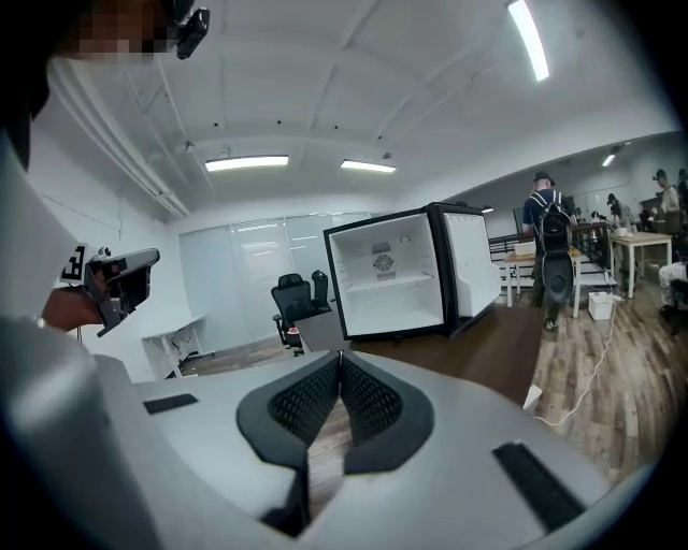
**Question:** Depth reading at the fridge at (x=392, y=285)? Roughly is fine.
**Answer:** ~63 centimetres

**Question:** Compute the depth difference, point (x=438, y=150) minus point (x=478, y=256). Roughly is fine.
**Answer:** ~223 centimetres

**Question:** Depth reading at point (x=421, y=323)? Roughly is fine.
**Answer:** ~60 centimetres

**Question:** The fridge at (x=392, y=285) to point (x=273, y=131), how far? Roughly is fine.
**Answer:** ~330 centimetres

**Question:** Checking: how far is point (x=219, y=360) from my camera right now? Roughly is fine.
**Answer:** ~233 centimetres

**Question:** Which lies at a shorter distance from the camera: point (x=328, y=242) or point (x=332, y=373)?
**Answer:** Point (x=332, y=373)

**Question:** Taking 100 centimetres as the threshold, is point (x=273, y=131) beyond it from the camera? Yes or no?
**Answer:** Yes

